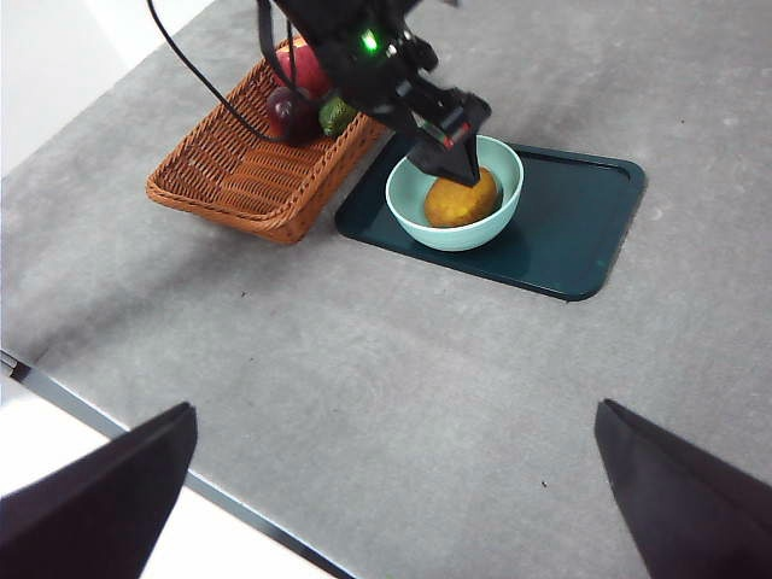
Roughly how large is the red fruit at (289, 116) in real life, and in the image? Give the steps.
True size: about 6.3 cm
Edges: (267, 101), (316, 135)
Size in pixels = sqrt((316 - 267)^2 + (135 - 101)^2) = 60 px
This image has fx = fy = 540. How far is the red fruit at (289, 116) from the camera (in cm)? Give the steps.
Depth = focal length * true size / size in pixels = 540 * 6.3 / 60 = 56.7 cm
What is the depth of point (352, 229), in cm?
54.2
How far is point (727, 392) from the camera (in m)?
0.37
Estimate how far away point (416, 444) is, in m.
0.40
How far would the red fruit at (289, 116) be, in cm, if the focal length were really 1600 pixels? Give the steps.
Depth = focal length * true size / size in pixels = 1600 * 6.3 / 60 = 168.0 cm
